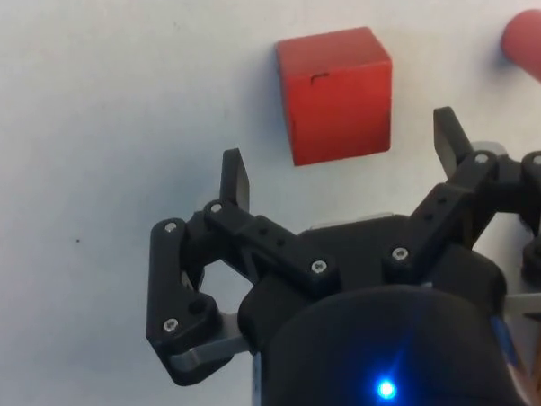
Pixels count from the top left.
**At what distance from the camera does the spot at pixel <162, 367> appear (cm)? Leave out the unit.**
43.0

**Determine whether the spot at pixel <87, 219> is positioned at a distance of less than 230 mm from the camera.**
no

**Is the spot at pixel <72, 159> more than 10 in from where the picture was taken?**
yes

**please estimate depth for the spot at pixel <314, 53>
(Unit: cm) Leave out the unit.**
26.7

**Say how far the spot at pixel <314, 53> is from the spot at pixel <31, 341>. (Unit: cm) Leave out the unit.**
29.6

